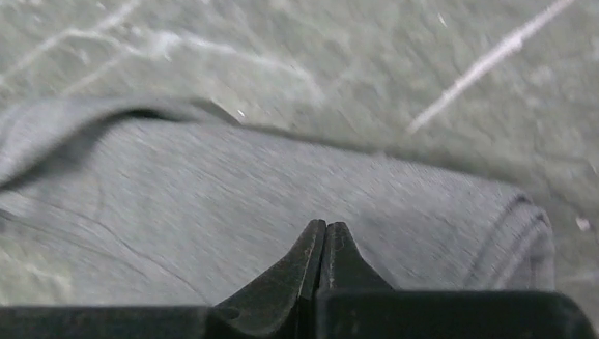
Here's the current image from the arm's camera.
The spot at pixel (461, 283) is more remote from the camera than the spot at pixel (336, 282) by 2.4 inches.
The spot at pixel (367, 190) lies at roughly 6.7 inches from the camera.
The depth at the spot at pixel (552, 237) is 6.0 inches.
The spot at pixel (178, 158) appears at a camera distance of 8.3 inches.
The depth of the spot at pixel (201, 8) is 8.7 inches.
